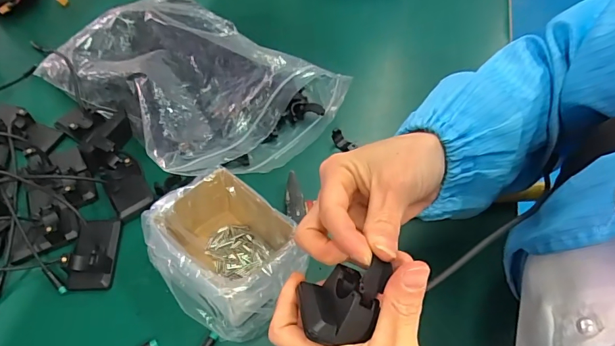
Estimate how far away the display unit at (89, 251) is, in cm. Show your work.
Edge pixels: (97, 220), (85, 291)
Physical span ≈ 7.8 cm
Span in the image = √((97 − 85)² + (291 − 220)²) = 72 px
Focal length ≈ 410 px
Depth = focal length × physical span / span in the image = 410 × 7.8 / 72 = 44.4 cm
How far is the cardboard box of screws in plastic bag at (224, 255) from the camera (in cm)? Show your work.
Edge pixels: (143, 213), (272, 317)
Physical span ≈ 16.0 cm
Span in the image = √((272 − 143)² + (317 − 213)²) = 166 px
Depth = focal length × physical span / span in the image = 410 × 16.0 / 166 = 39.5 cm
